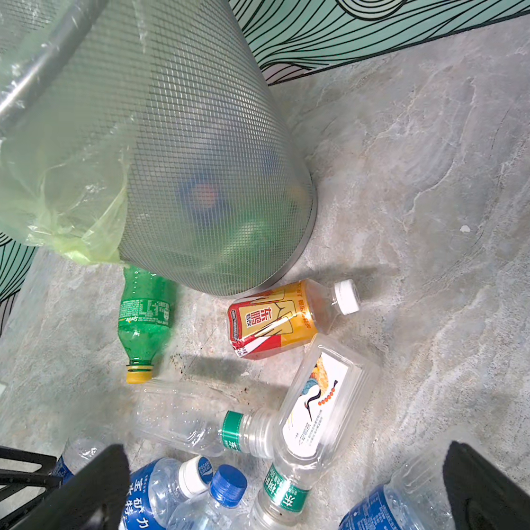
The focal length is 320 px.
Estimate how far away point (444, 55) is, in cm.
39.0
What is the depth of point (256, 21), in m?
0.466
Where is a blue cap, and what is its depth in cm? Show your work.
Position in the image: (229, 482)
Edges: (212, 478), (243, 493)
Apparent span = sqrt((243 - 212)^2 + (493 - 478)^2) = 34 px
True span: about 3.1 cm
Depth = focal length * true span / apparent span = 320 * 3.1 / 34 = 29.2 cm
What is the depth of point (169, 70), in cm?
18.0
